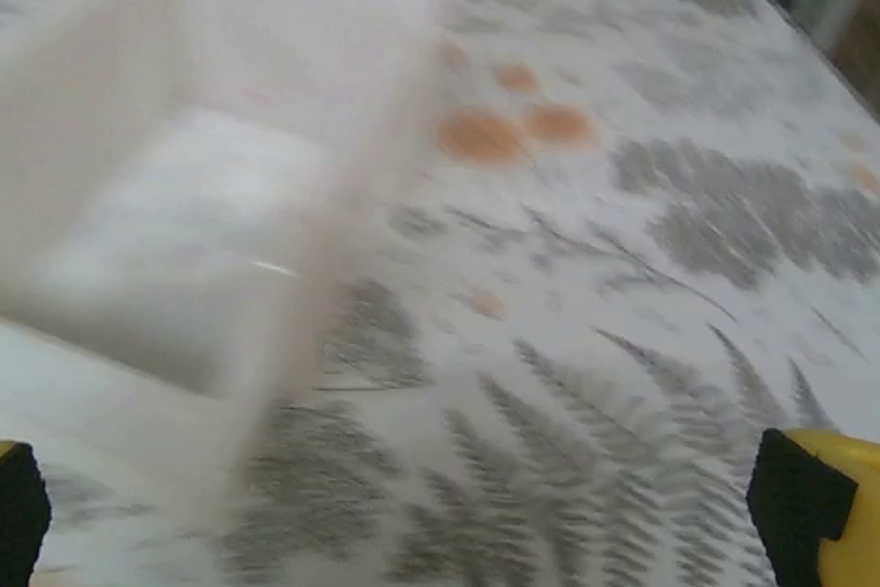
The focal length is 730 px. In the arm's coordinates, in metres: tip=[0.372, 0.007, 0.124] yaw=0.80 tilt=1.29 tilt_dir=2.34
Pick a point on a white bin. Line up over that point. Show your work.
White bin: at (316, 49)
Where the gripper would land: below the picture
Gap right in the picture ≈ -0.023 m
Gap up in the picture ≈ 0.201 m
Picture right, in the arm's axes = (cos(yaw), sin(yaw)) = (cos(0.80), sin(0.80)) = (0.697, 0.717)
Picture up, in the arm's axes = (-sin(yaw), cos(yaw)) = (-0.717, 0.697)
Move = gap right × picture right + gap up × picture up = -0.023 × (0.697, 0.717) + 0.201 × (-0.717, 0.697) = (-0.160, 0.124) m
Target = tip + move = (0.372, 0.007) + (-0.160, 0.124) = (0.212, 0.131) m
Distance to move = √((-0.160)² + 0.124²) = 0.202 m
Lined up already (within 0.02 m)? 0.202 ≥ 0.02, so no
